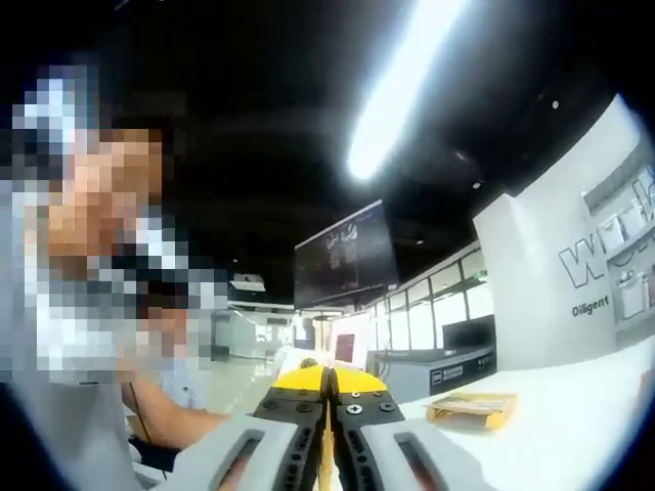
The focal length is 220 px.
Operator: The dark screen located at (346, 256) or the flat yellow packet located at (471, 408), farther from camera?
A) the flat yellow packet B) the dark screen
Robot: B
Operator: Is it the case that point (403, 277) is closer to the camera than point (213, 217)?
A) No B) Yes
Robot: A
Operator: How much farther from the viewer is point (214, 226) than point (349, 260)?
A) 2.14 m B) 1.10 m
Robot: A
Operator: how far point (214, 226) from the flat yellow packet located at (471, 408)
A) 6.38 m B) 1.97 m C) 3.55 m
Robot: C
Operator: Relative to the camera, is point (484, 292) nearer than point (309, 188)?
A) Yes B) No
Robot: B
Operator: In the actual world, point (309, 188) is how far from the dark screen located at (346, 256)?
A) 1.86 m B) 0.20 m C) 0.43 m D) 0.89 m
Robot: A
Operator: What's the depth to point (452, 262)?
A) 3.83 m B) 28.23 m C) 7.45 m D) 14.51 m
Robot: A
